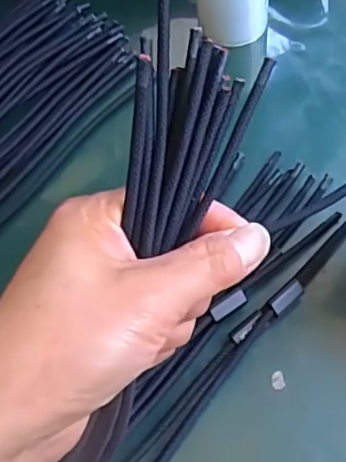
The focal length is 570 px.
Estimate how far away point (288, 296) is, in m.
0.275
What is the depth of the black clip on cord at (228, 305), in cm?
27.3
